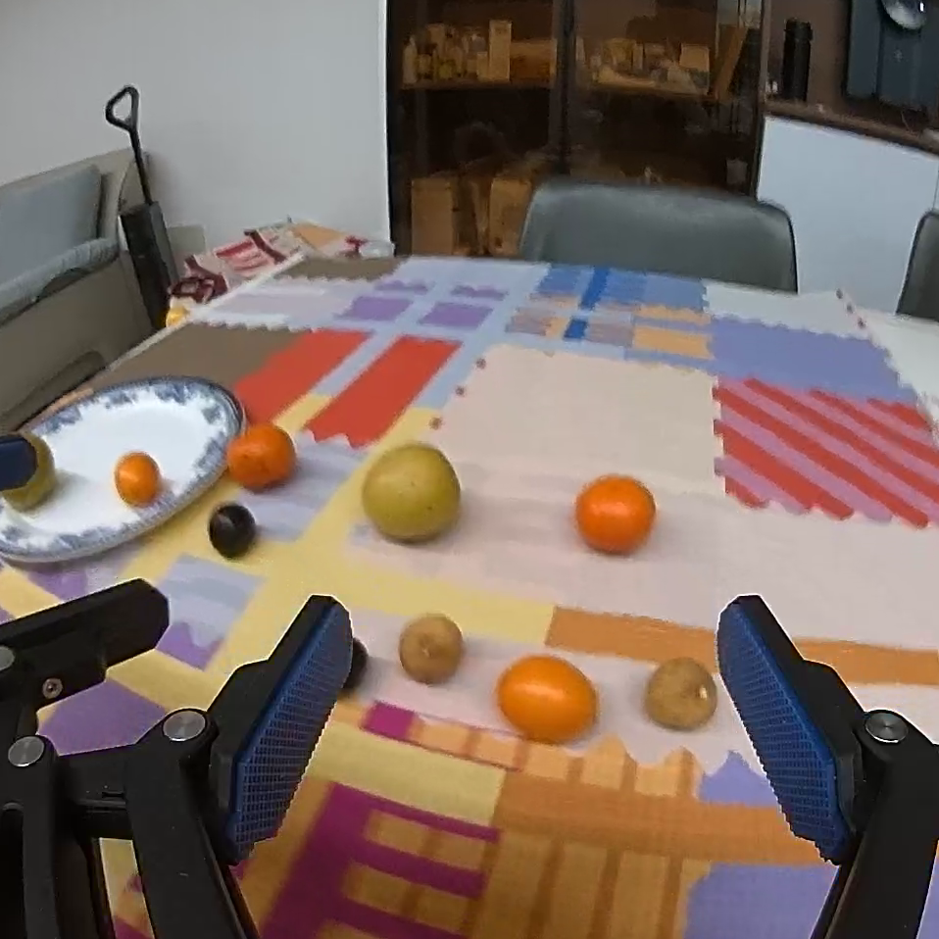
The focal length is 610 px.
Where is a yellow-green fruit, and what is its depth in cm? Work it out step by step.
Position in the image: (414, 486)
Opposite edges: (363, 493), (460, 493)
Apparent size = 460 - 363 = 97 px
Actual size ≈ 4.8 cm
Distance = focal length · actual size / apparent size = 610 · 4.8 / 97 = 30.2 cm
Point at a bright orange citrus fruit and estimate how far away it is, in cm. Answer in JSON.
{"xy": [261, 455], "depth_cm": 31.6}
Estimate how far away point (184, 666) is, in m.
0.222
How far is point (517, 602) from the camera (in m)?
0.271
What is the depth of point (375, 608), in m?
0.263
